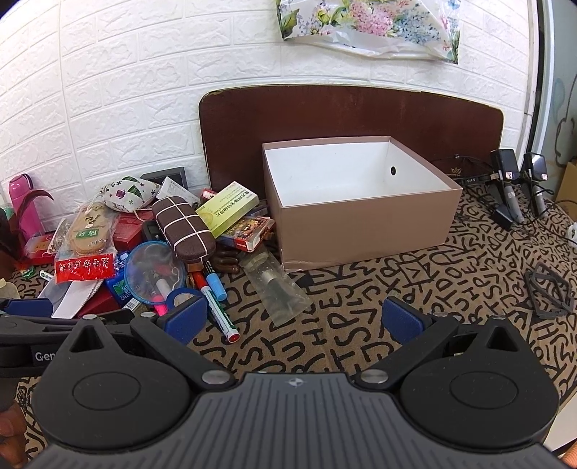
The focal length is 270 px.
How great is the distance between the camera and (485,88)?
0.588 meters

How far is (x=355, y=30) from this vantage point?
0.440 metres

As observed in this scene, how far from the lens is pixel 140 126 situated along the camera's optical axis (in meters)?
0.478

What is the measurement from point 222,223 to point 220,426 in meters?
0.407

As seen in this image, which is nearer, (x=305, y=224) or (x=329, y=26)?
(x=305, y=224)

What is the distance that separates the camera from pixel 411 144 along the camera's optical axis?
62.0 cm

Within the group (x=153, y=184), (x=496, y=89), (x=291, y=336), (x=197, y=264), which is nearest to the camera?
(x=291, y=336)

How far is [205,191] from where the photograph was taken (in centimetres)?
50.1

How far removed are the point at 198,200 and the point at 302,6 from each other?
0.463m

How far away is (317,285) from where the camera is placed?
39.7cm

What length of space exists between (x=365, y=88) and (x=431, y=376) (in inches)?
23.91

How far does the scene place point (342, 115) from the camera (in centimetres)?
55.3

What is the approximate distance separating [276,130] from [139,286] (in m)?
0.407

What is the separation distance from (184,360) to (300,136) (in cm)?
56.2

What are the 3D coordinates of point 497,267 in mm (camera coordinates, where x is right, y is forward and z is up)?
(377, 402, -60)

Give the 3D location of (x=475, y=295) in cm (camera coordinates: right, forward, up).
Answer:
(28.6, 35.5, -9.6)

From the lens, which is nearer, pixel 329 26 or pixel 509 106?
pixel 329 26

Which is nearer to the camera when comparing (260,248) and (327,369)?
(327,369)

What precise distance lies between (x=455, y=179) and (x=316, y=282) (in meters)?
0.510

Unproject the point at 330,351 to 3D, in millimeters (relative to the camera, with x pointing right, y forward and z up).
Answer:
(42, 307, -141)

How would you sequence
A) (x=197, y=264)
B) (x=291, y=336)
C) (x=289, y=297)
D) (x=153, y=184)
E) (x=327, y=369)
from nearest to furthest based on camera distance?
(x=327, y=369) < (x=291, y=336) < (x=289, y=297) < (x=197, y=264) < (x=153, y=184)

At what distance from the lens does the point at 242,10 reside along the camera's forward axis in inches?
15.45

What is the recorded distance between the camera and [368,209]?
0.368 m
